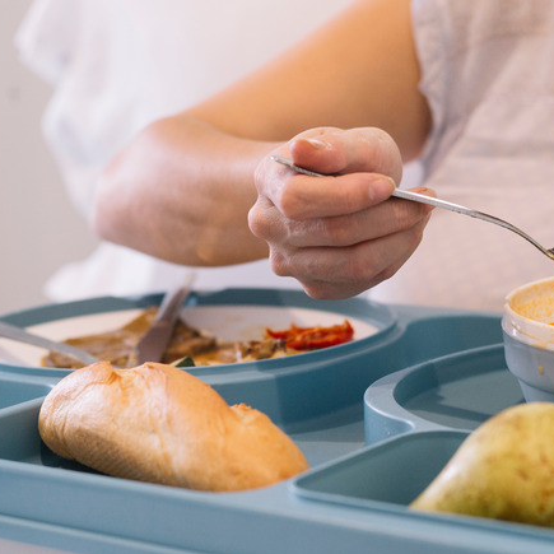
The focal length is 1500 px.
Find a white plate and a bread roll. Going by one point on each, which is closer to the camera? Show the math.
White plate: at (192, 316), depth ≈ 90.5 cm
Bread roll: at (163, 431), depth ≈ 59.7 cm
Comparison: 59.7 < 90.5
Closer: bread roll
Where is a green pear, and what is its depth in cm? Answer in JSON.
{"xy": [532, 471], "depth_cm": 52.6}
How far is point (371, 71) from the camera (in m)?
1.053
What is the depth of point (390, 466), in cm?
57.7
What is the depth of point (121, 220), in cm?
100.3
